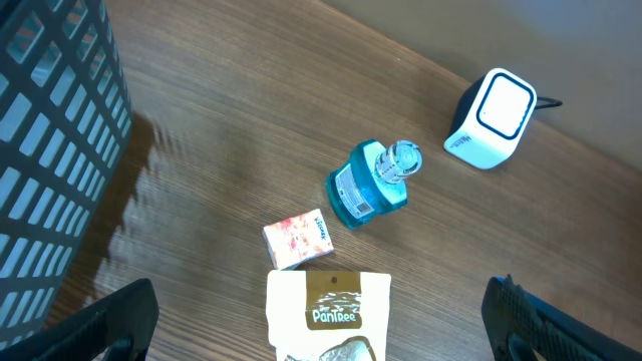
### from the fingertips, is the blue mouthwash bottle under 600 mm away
Yep.

